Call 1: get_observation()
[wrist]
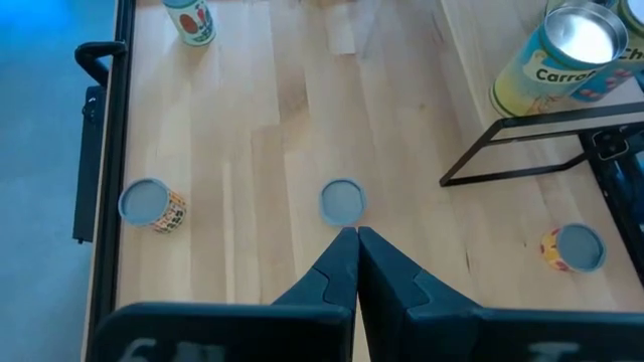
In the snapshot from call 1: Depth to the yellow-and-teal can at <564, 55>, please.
Approx. 26.8 cm
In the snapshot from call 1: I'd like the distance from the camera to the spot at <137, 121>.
Approx. 51.9 cm
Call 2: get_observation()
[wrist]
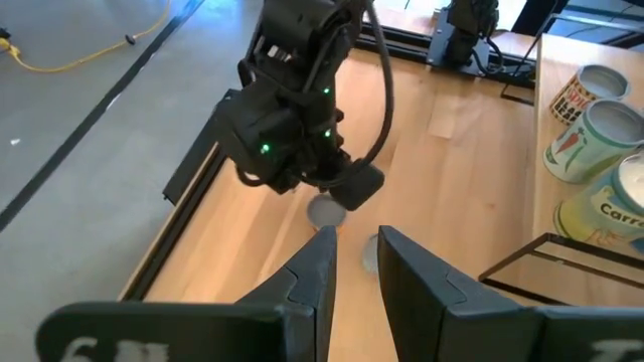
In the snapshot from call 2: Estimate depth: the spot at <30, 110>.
Approx. 173.8 cm
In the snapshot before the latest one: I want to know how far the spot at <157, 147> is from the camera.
Approx. 50.5 cm
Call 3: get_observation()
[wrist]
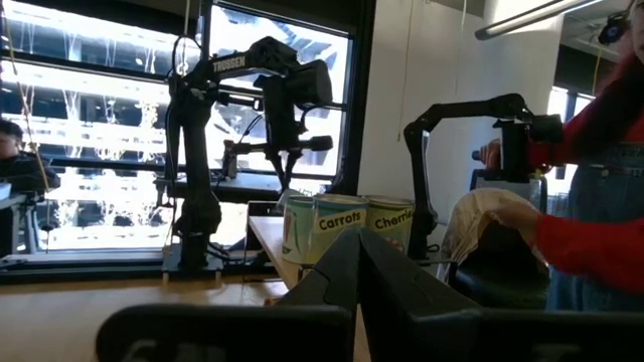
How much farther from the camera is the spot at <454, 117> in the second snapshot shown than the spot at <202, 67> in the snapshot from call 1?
10.2 cm
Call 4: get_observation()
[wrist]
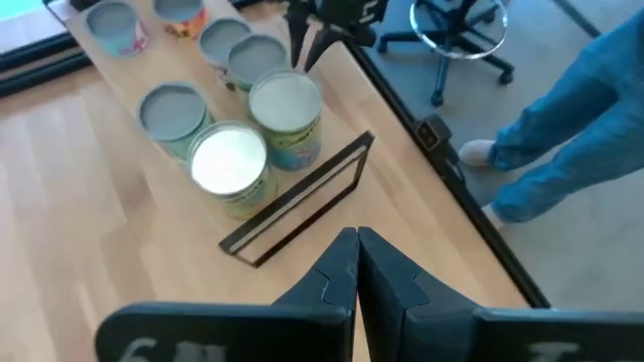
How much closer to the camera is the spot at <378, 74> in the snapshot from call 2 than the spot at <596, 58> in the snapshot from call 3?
264.2 cm
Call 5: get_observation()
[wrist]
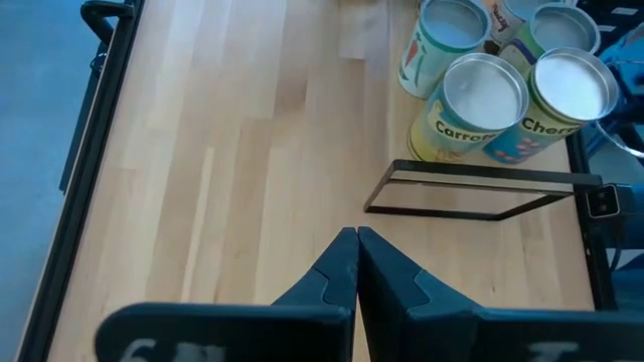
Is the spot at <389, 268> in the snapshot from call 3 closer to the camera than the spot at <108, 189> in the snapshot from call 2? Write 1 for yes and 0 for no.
1
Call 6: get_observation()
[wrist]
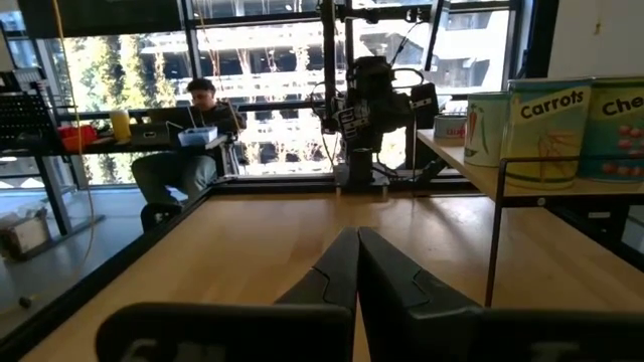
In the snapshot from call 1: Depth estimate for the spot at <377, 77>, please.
Approx. 55.1 cm
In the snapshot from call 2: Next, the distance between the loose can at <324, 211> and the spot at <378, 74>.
Approx. 35.4 cm
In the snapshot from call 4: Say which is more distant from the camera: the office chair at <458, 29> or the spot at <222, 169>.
The office chair at <458, 29>
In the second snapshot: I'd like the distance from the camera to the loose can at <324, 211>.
Approx. 55.2 cm
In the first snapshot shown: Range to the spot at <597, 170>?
Approx. 49.7 cm
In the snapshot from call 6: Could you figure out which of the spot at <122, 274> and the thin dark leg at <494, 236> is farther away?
The spot at <122, 274>
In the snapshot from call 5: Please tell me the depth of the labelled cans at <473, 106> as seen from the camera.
Approx. 25.4 cm
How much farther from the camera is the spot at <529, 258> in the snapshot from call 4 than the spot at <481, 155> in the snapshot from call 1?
83.2 cm
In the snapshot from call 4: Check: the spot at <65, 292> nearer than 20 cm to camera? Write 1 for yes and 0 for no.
0
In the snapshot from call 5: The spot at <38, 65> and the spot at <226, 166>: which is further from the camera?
The spot at <38, 65>
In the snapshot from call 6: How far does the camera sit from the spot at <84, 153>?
Approx. 199.5 cm
